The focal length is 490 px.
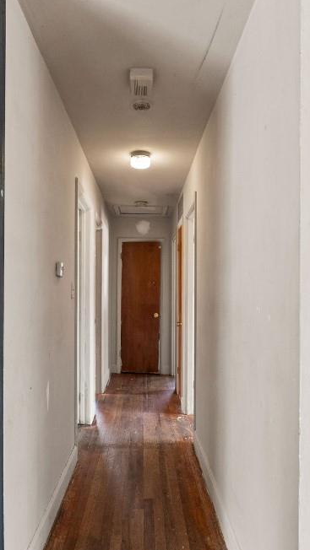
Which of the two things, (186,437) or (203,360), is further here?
(186,437)

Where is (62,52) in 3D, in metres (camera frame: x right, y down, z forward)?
(-0.44, -1.04, 2.34)

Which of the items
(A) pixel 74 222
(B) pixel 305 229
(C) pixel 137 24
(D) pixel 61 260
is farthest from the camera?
(A) pixel 74 222

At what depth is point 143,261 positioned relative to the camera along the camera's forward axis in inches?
289

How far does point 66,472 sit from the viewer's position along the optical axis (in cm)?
295

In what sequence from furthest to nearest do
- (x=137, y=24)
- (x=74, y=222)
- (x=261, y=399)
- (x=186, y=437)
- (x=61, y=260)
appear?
(x=186, y=437)
(x=74, y=222)
(x=61, y=260)
(x=137, y=24)
(x=261, y=399)

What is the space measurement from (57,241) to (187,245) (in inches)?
90.4

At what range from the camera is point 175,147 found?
3840 millimetres

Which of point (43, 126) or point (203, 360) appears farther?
point (203, 360)

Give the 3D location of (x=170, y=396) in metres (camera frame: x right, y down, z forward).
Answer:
(0.18, 1.43, 5.65)

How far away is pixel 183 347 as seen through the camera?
503cm

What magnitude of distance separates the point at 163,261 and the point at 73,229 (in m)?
4.09

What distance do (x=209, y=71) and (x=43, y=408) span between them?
6.22 ft

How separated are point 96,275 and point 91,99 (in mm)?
2761

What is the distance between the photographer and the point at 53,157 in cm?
264

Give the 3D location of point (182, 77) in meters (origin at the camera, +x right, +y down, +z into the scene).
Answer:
(0.14, -1.04, 2.65)

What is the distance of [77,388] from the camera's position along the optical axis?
151 inches

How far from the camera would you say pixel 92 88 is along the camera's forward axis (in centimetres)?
274

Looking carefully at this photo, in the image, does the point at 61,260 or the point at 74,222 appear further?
the point at 74,222

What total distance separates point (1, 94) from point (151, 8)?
77 centimetres

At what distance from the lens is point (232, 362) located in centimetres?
227

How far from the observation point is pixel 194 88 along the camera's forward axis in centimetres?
278

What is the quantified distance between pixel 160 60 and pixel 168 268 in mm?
4977
